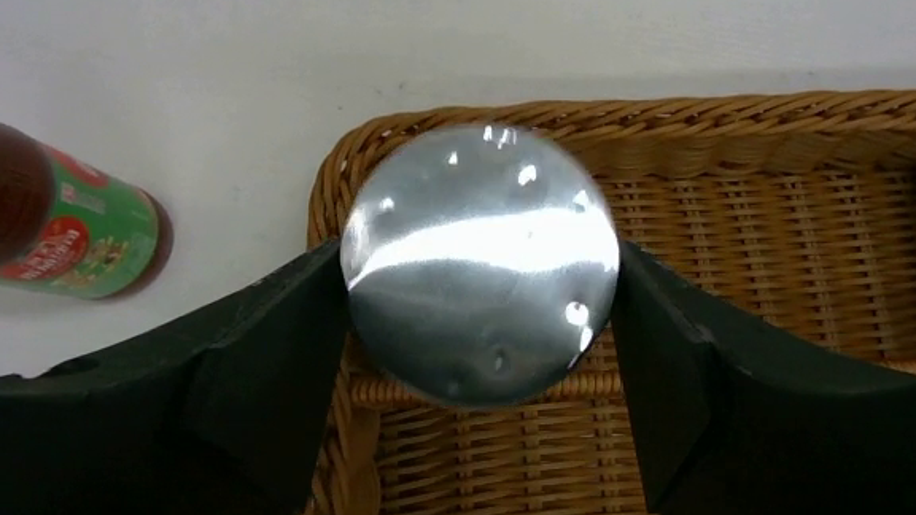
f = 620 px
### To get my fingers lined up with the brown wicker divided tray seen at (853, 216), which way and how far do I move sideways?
It comes to 16.9 cm right.

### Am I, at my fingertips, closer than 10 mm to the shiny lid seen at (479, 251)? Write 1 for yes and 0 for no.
0

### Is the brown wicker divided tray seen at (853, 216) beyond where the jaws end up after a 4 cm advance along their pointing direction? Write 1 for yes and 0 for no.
1

